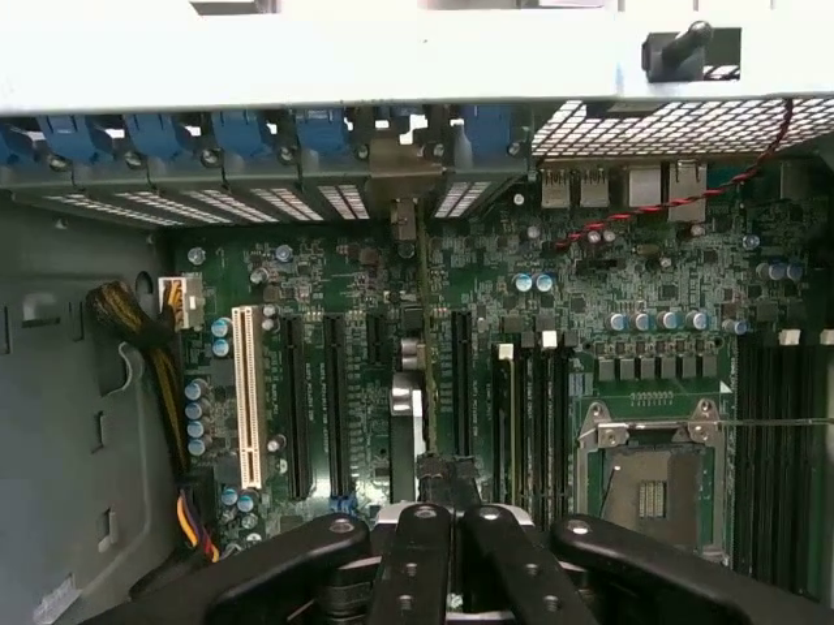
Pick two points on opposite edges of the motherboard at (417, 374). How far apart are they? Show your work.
Real span ≈ 31.2 cm
Edge pixels: (184, 367), (812, 386)
Span in pixels = sqrt((812 - 184)^2 + (386 - 367)^2) = 628 px
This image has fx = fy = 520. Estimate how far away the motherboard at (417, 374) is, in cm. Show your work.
Distance = focal length * real span / span in pixels = 520 * 31.2 / 628 = 25.8 cm
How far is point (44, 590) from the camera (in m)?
0.16
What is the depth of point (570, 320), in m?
0.25
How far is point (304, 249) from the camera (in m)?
0.25
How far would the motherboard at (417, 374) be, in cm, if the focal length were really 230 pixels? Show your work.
Distance = focal length * real span / span in pixels = 230 * 31.2 / 628 = 11.4 cm
